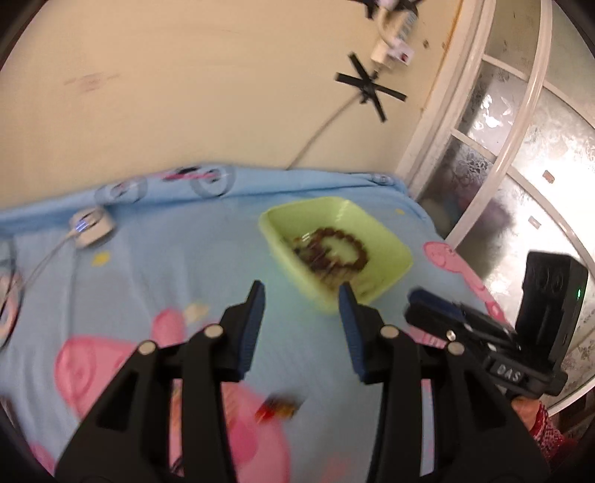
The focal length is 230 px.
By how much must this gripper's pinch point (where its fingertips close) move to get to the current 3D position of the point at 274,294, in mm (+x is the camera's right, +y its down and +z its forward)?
(-30, 35, 134)

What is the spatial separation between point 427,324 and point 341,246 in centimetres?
21.7

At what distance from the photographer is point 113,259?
0.22 meters

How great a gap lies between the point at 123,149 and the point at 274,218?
265 millimetres

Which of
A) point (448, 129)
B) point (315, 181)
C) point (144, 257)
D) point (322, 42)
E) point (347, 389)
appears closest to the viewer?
point (347, 389)

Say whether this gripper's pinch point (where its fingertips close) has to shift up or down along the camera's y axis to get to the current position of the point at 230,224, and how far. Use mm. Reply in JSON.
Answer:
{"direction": "up", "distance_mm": 50}

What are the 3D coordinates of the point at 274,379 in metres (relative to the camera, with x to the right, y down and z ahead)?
(-0.025, 0.138, 0.188)

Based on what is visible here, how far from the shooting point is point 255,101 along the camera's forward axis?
322mm

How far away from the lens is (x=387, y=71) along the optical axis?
38.2 centimetres

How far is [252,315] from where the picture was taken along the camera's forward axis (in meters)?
0.09

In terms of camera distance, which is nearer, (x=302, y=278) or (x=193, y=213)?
(x=302, y=278)

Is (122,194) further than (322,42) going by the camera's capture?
No

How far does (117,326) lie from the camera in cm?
16.8

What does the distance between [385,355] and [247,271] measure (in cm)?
23.0

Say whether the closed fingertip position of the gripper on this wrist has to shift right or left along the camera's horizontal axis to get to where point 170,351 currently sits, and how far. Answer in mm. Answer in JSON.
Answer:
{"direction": "left", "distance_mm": 49}

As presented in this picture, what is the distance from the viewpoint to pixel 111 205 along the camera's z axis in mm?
260

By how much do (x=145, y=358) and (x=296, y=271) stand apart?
0.18m

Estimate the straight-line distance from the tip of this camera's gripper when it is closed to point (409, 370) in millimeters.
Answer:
82

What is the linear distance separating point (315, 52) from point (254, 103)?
141 millimetres

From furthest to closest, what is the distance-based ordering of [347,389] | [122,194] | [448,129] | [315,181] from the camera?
[448,129] → [315,181] → [122,194] → [347,389]

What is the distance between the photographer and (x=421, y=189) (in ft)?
2.10

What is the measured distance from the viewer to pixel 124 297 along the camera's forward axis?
0.19 metres

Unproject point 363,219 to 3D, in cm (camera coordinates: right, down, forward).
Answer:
(10.1, -2.6, 35.8)

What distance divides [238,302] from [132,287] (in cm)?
12.9

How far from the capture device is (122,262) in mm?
223

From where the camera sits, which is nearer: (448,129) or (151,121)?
(151,121)

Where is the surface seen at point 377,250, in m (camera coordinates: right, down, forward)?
(0.121, 0.023, 0.344)
